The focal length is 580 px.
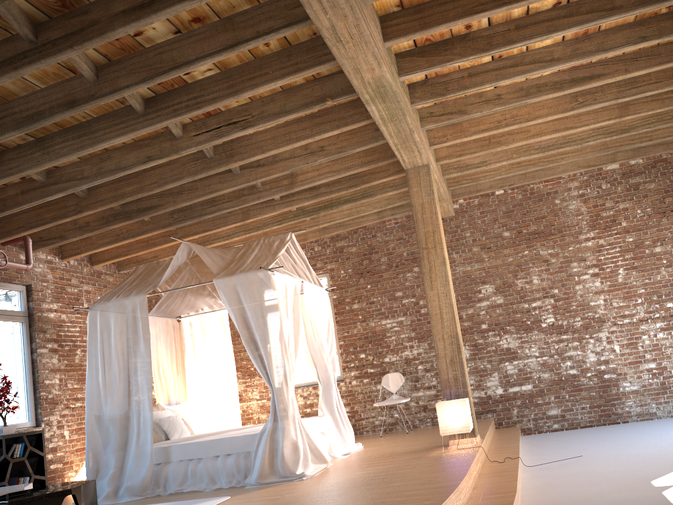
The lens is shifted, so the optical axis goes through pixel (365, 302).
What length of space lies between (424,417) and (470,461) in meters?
3.81

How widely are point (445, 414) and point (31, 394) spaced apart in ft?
16.8

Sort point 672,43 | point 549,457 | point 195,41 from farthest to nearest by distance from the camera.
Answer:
1. point 549,457
2. point 672,43
3. point 195,41

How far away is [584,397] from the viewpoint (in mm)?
8327

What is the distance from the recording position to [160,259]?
8.94 metres

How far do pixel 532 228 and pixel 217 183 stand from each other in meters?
4.67

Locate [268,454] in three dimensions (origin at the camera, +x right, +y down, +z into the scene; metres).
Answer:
(-0.94, 1.48, 5.65)

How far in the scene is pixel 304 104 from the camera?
5.29m

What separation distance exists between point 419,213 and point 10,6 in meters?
4.13

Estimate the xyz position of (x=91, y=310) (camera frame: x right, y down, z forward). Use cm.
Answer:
(-303, 9, 642)

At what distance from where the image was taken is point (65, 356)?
775cm

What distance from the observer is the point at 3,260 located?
21.6 feet

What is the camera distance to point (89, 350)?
6.32 metres

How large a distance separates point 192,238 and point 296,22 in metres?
4.71

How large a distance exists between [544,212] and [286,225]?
3.95 m

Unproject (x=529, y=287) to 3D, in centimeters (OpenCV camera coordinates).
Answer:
(245, -23, 867)

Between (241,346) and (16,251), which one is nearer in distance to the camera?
(16,251)

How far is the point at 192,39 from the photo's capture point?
169 inches

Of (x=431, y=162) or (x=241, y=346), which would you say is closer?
(x=431, y=162)

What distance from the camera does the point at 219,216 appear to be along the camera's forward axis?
8074 millimetres

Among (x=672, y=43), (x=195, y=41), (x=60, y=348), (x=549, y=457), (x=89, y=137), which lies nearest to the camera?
(x=195, y=41)

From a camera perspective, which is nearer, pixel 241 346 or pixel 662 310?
pixel 662 310

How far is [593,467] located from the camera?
5.52 meters
